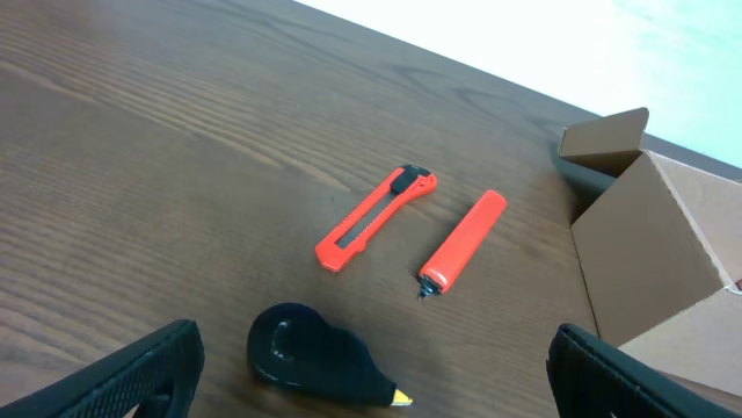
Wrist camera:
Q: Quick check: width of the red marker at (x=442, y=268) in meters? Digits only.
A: 0.021
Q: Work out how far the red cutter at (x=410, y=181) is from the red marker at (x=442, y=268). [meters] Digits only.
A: 0.097
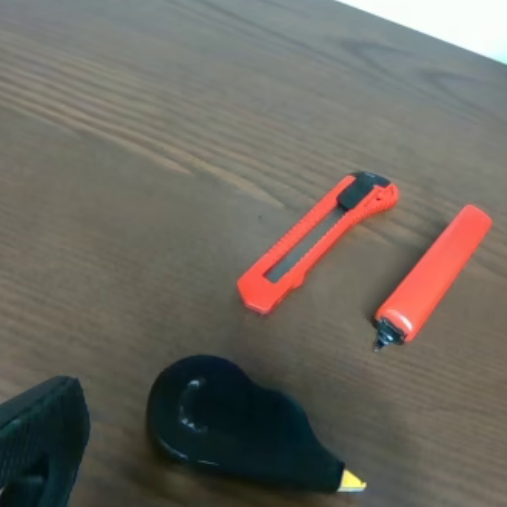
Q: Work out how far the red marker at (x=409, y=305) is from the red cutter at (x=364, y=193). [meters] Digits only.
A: 0.096
